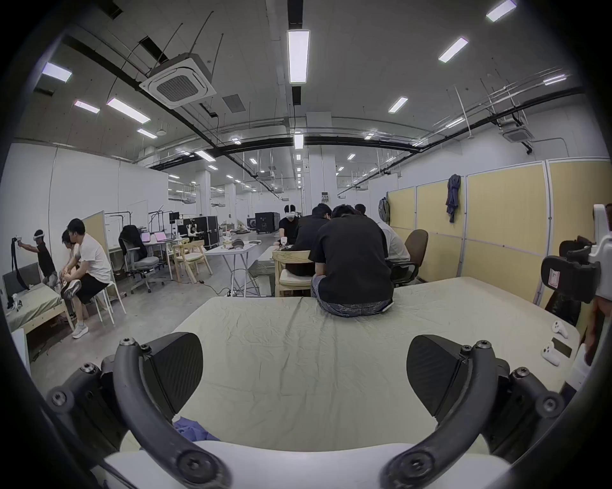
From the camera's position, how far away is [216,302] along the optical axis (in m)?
1.008

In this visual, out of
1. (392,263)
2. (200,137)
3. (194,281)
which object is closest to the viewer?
(392,263)

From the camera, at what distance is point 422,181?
680.8 centimetres

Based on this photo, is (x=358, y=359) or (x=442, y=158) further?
(x=442, y=158)

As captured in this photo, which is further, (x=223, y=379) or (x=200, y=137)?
(x=200, y=137)

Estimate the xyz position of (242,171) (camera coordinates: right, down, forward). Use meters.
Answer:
(-2.888, -3.359, 7.472)

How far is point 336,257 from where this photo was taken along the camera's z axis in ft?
2.988

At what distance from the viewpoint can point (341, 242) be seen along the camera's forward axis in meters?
0.942

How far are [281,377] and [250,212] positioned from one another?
27.828ft

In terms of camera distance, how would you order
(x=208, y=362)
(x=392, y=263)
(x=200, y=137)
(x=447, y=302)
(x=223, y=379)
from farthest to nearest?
1. (x=200, y=137)
2. (x=392, y=263)
3. (x=447, y=302)
4. (x=208, y=362)
5. (x=223, y=379)

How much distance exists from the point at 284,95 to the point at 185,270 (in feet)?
15.541

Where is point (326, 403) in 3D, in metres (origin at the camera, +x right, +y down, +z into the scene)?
(0.054, 0.434, 0.371)

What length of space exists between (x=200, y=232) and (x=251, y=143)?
3.606 m

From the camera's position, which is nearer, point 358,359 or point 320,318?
point 358,359

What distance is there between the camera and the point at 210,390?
0.388 meters

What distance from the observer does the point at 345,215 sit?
1150mm

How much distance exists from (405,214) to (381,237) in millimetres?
2071

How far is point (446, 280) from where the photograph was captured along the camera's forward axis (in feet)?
3.544

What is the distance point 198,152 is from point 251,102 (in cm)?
251.6

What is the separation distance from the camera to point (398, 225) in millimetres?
2885

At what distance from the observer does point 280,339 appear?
68.2 centimetres

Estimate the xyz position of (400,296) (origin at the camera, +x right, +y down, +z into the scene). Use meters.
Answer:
(0.565, 0.307, 0.965)

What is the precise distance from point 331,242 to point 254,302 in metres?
0.577
